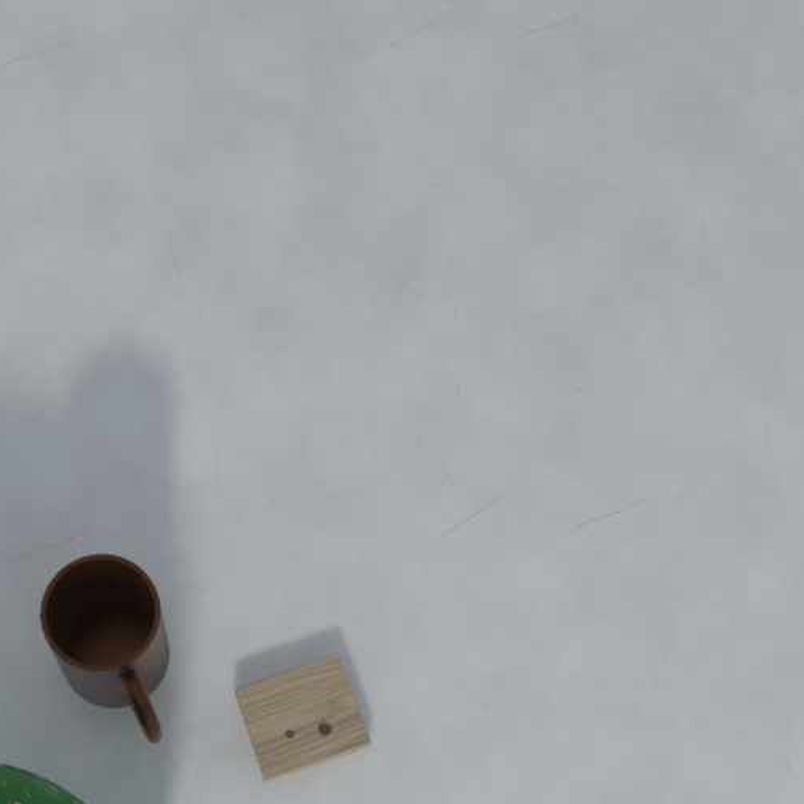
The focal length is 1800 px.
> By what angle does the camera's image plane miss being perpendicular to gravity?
21°
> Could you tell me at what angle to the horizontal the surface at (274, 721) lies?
0°
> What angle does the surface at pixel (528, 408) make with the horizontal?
0°
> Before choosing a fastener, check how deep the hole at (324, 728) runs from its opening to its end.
8mm
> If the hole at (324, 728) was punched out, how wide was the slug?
9mm
